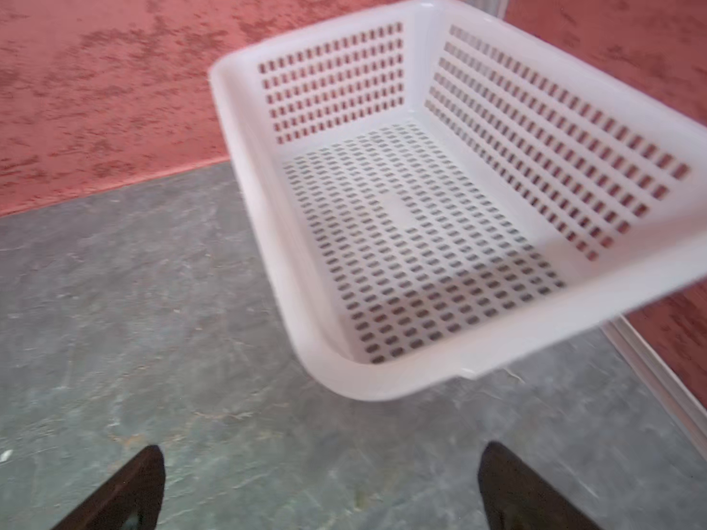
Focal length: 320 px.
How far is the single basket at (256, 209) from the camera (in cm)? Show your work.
Real size ≈ 26.7 cm
Opposite edges: (257, 245), (677, 112)
Apparent size = √((677 − 257)² + (245 − 112)²) = 441 px
Depth = focal length × real size ÷ apparent size = 320 × 26.7 ÷ 441 = 19.4 cm
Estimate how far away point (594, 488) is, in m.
0.190
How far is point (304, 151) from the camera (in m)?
0.391
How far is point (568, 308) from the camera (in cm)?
13.9
